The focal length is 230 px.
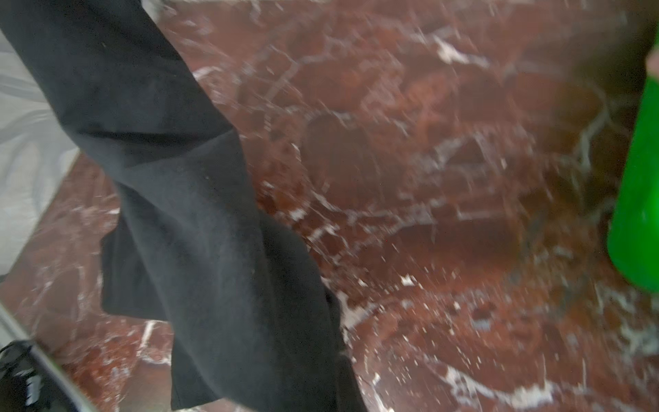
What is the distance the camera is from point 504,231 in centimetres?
24.5

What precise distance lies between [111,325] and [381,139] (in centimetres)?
48.0

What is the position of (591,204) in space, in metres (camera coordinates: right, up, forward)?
(0.270, 0.003, 0.231)

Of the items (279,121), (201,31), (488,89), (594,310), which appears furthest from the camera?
(201,31)

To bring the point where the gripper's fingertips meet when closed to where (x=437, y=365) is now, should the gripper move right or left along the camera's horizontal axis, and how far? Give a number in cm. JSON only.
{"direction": "right", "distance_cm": 11.7}

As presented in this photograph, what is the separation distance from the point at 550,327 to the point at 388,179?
20.5 cm

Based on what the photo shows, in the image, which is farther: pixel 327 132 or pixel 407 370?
pixel 327 132

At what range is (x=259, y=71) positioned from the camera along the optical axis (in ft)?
1.357

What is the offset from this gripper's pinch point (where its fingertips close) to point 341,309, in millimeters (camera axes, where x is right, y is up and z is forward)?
(24, -60, 173)

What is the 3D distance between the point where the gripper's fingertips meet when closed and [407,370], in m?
0.198

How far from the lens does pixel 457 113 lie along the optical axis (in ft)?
0.962

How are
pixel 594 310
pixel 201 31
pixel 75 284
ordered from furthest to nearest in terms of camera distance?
pixel 201 31 > pixel 75 284 > pixel 594 310

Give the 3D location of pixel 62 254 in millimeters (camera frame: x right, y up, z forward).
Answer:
(-481, -83, 428)

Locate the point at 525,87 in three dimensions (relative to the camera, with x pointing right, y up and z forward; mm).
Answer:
(247, 135, 279)

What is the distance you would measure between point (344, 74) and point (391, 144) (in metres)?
0.140

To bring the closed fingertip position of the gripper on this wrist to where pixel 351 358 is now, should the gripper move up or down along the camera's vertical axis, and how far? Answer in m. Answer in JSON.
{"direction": "down", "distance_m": 0.104}

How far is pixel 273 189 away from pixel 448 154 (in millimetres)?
236

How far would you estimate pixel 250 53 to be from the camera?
0.433 metres

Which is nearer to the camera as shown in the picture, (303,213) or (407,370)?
(407,370)

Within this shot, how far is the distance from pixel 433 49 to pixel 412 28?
0.169 ft

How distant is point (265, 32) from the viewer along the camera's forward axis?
0.438 metres

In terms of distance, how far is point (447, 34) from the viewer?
328 millimetres

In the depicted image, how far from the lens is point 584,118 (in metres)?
0.252

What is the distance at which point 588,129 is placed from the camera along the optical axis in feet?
0.816

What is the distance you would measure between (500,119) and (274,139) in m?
0.302

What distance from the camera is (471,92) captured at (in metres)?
0.296

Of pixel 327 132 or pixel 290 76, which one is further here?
pixel 290 76
